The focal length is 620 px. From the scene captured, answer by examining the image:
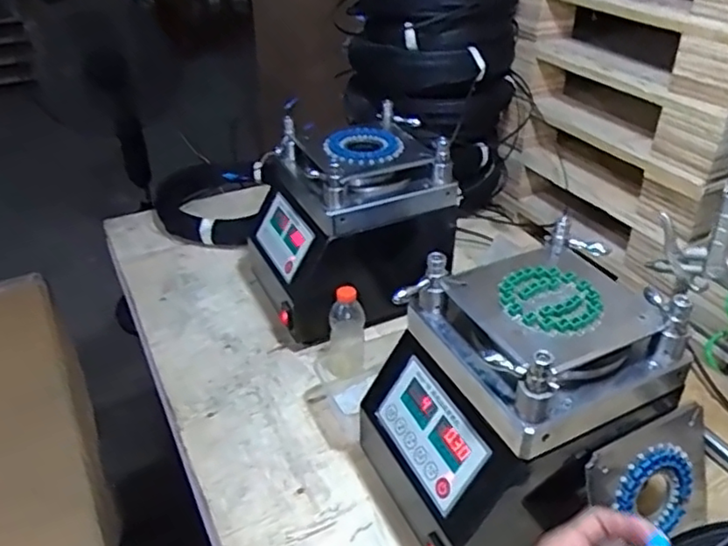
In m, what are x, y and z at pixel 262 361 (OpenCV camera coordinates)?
(-0.158, 0.138, 0.984)

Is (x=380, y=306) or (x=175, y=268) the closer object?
(x=380, y=306)

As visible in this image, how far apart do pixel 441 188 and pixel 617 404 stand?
455 mm

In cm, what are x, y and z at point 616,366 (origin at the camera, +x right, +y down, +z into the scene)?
(24.8, 9.2, 59.8)

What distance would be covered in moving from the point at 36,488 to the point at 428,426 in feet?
2.55

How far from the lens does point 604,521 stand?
0.40 meters

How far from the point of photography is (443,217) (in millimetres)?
1040

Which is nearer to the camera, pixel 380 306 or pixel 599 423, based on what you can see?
pixel 599 423

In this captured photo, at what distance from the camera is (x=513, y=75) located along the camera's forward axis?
1.30 metres

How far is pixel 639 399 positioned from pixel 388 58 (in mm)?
863

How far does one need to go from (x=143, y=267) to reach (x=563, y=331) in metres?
0.84

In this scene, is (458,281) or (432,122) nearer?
(458,281)

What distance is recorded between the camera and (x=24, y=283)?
134.4 cm

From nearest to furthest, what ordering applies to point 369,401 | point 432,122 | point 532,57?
point 369,401
point 432,122
point 532,57

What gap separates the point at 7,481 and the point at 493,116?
1.12 m

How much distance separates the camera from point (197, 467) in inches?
31.61

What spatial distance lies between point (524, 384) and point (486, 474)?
0.11m

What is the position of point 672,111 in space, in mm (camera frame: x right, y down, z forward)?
(527, -276, 1032)

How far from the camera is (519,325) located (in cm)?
60.4

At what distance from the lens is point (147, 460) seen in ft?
6.08

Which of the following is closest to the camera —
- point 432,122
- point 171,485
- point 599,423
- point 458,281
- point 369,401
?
point 599,423

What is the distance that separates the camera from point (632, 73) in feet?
3.79

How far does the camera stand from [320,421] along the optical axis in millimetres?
884
